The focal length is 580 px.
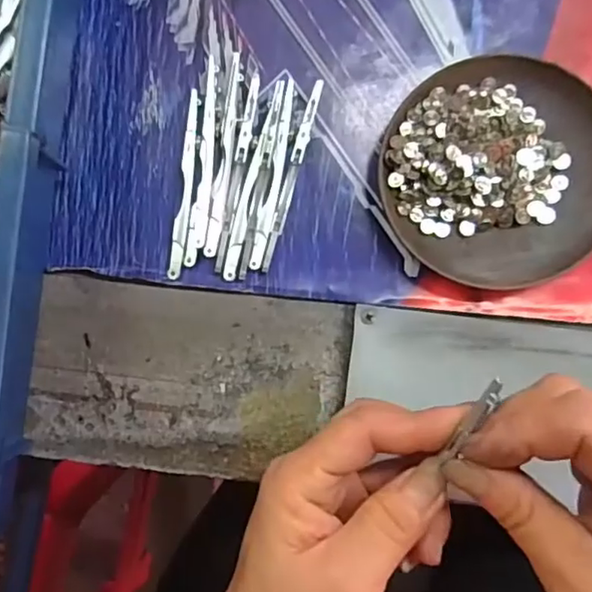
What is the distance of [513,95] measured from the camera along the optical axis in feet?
1.038

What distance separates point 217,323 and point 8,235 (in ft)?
0.391

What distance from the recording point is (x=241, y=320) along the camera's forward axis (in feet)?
1.023

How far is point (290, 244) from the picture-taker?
0.314m

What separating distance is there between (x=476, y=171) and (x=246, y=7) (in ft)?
0.498

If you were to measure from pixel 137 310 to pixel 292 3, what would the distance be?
0.188m

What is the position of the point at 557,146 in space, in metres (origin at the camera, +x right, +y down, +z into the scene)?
(0.129, -0.075, 0.315)

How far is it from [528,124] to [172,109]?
18.4 centimetres

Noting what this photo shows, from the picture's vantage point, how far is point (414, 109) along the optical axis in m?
0.307

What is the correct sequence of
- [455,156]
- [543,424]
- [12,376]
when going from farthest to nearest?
[455,156] > [12,376] > [543,424]

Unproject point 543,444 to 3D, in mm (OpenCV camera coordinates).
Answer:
(79, 49, 203)

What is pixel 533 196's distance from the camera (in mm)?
313

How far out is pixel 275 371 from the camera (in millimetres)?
312

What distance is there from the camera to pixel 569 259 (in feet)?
1.022

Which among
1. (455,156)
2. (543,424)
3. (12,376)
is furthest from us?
(455,156)

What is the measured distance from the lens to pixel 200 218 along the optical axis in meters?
0.304

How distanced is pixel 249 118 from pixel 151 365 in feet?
0.467

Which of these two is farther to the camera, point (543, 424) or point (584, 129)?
point (584, 129)

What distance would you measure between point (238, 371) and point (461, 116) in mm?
173

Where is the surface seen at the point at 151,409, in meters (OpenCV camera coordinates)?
(-0.080, 0.062, 0.307)

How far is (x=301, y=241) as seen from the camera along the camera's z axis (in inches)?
12.38

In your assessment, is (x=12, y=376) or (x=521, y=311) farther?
(x=521, y=311)

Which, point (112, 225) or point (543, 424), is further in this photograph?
point (112, 225)
